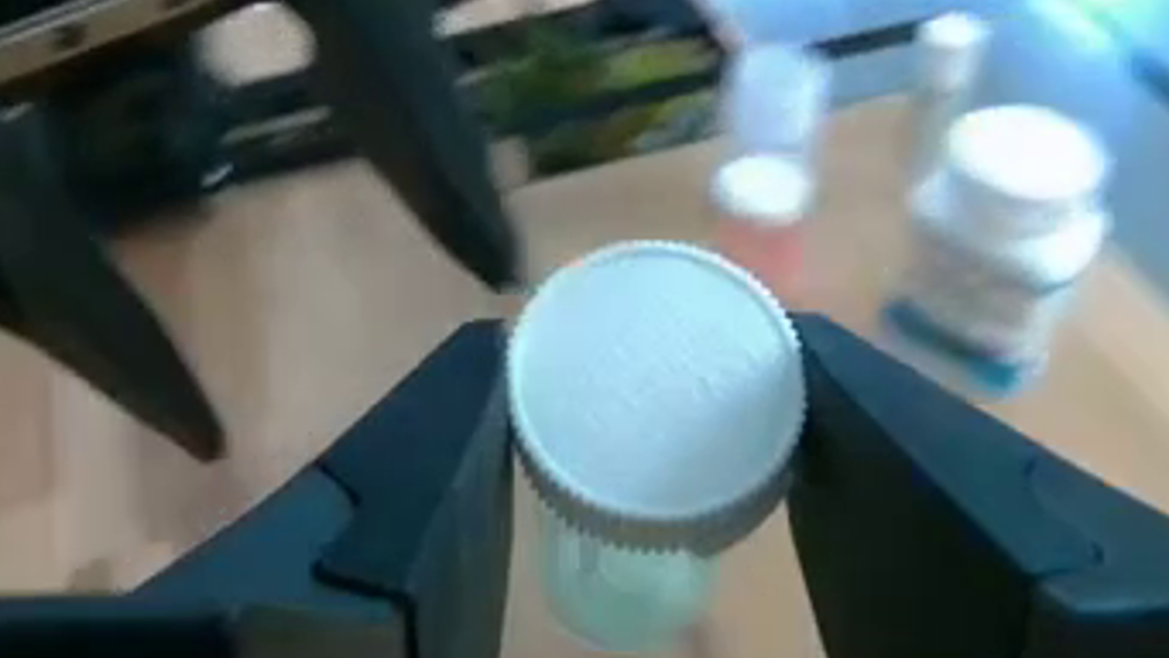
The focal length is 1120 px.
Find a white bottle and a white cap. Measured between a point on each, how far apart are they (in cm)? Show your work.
White bottle: pixel (1002, 207), depth ≈ 30.3 cm
White cap: pixel (653, 354), depth ≈ 9.4 cm
Difference across the image ≈ 11.4 cm
Depth difference = 30.3 - 9.4 = 20.9 cm
Distance = √(difference across the image² + depth difference²) = √(11.4² + 20.9²) = 23.8 cm
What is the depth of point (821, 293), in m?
0.383
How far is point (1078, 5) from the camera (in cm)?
224.6
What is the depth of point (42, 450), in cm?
51.6
